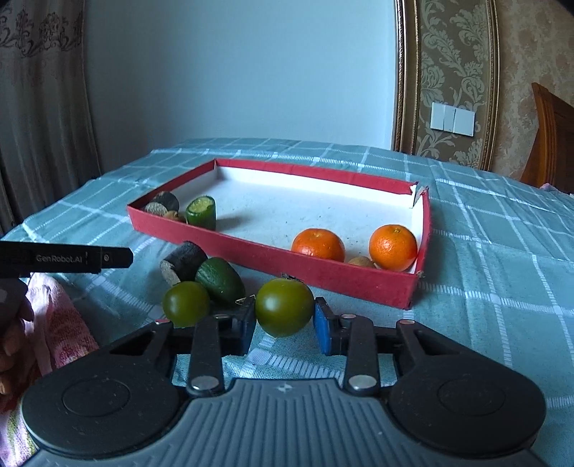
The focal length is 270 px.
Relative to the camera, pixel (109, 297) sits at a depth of 0.198 m.
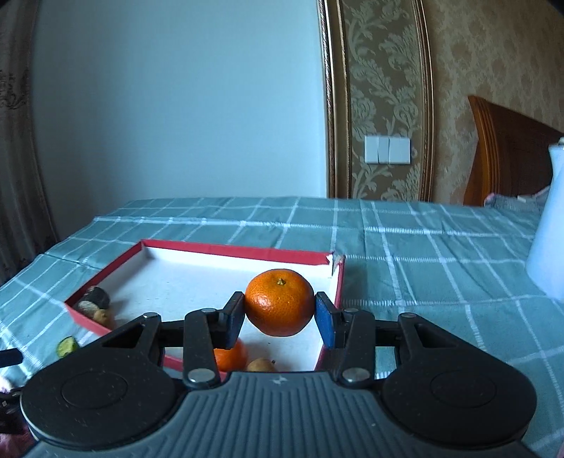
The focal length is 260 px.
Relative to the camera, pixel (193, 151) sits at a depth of 0.839 m.
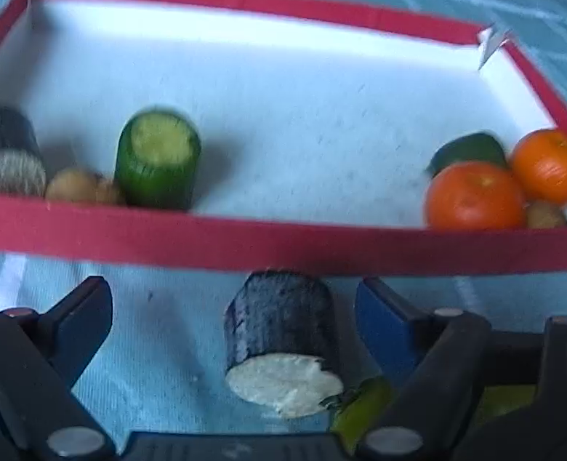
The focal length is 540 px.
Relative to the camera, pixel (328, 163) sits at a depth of 0.254 m.
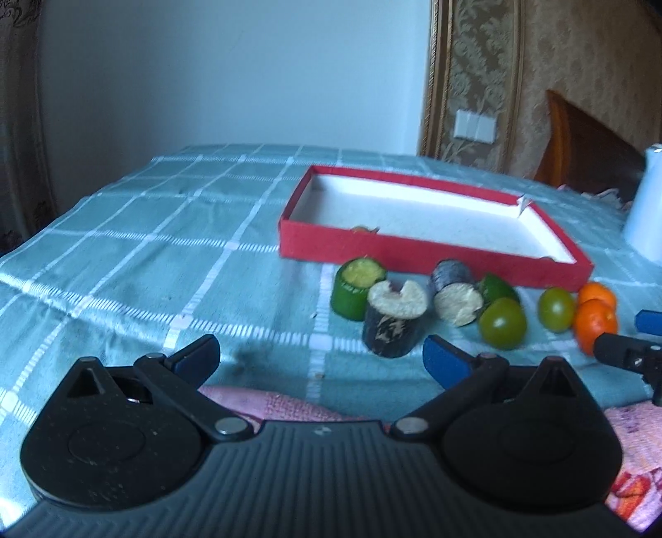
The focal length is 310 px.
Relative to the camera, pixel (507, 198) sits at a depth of 0.377 m.
